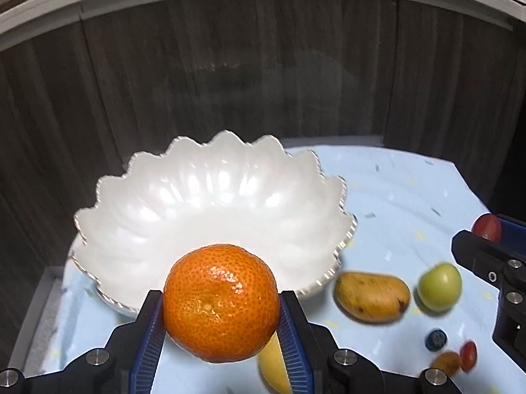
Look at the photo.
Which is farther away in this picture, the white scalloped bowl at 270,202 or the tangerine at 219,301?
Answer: That's the white scalloped bowl.
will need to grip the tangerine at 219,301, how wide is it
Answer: The tangerine at 219,301: about 4.0 cm.
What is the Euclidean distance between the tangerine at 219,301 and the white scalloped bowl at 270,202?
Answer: Approximately 29.7 cm.
